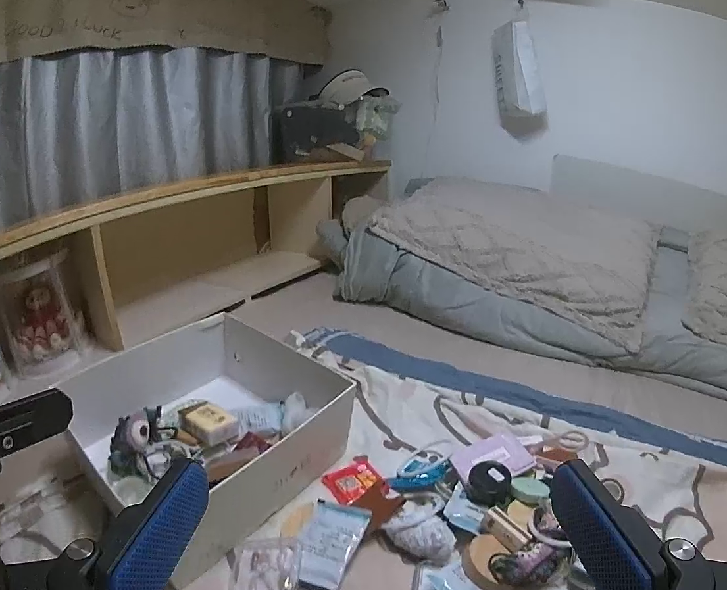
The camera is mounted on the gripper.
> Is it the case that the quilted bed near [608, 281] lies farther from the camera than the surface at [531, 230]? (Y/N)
N.
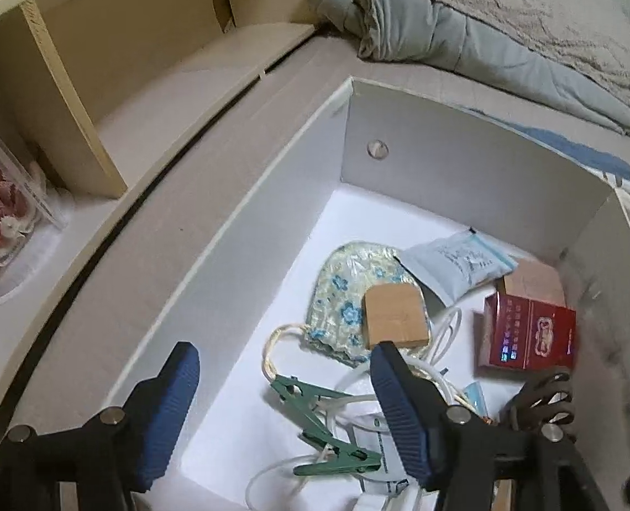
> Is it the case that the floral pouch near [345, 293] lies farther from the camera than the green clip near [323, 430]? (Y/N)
Y.
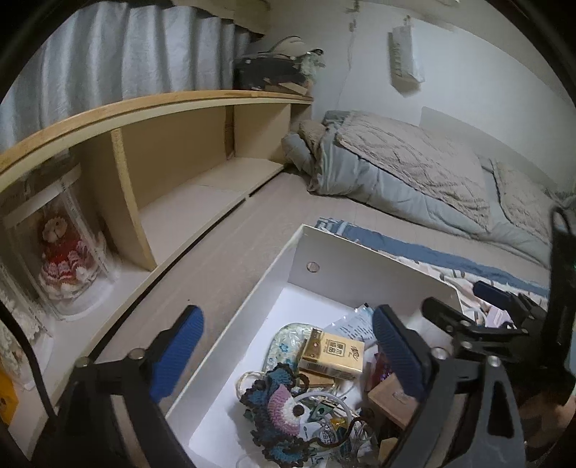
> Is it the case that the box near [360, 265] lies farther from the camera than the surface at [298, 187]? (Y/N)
N.
